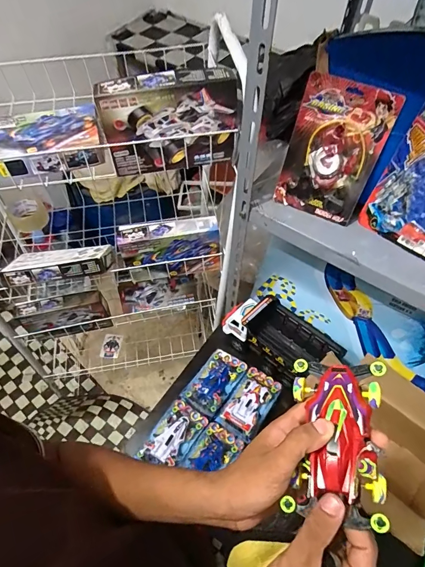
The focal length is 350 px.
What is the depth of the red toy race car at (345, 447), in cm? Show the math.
Edges: (347, 366), (347, 526)
Actual size ≈ 14.4 cm
Size in pixels = 526 - 366 = 160 px
Depth = focal length · actual size / size in pixels = 350 · 14.4 / 160 = 31.5 cm
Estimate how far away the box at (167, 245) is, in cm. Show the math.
Edges: (117, 250), (219, 240)
Actual size ≈ 25.3 cm
Size in pixels = √((219 - 117)² + (250 - 240)²) = 102 px
Depth = focal length · actual size / size in pixels = 350 · 25.3 / 102 = 86.8 cm
